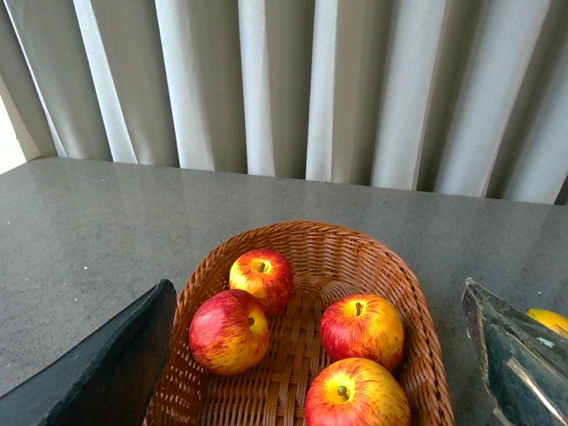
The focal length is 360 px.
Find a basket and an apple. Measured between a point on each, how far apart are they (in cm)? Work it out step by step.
Basket: pixel (338, 262), depth ≈ 44.2 cm
Apple: pixel (229, 326), depth ≈ 29.1 cm
Gap in the image plane ≈ 11.8 cm
Depth gap = 44.2 - 29.1 = 15.1 cm
Distance = √(gap in the image plane² + depth gap²) = √(11.8² + 15.1²) = 19.2 cm
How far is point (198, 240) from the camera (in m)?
0.540
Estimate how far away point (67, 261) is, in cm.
50.0
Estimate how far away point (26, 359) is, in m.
0.360
